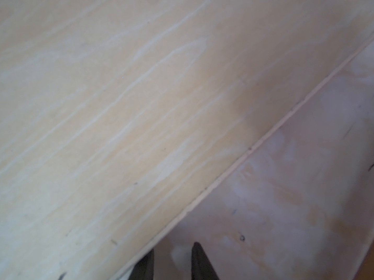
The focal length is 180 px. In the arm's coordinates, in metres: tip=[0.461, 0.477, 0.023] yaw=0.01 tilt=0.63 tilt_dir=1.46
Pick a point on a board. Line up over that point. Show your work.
Board: at (52, 122)
Going straight down, the gripper lands at: (169, 252)
Gap right in the picture: about -0.057 m
Gap up in the picture: about 0.061 m
Picture right, in the arm's axes = (cos(yaw), sin(yaw)) = (cos(0.01), sin(0.01)) = (1.000, 0.010)
Picture up, in the arm's axes = (-sin(yaw), cos(yaw)) = (-0.010, 1.000)
Move = gap right * picture right + gap up * picture up = -0.057 * (1.000, 0.010) + 0.061 * (-0.010, 1.000) = (-0.058, 0.060) m
Goal = tip + move = (0.461, 0.477) + (-0.058, 0.060) = (0.403, 0.537) m
Distance to move = sqrt((-0.058)^2 + 0.060^2) = 0.083 m
Lined up already (within 0.02 m)? 0.083 >= 0.02, so no
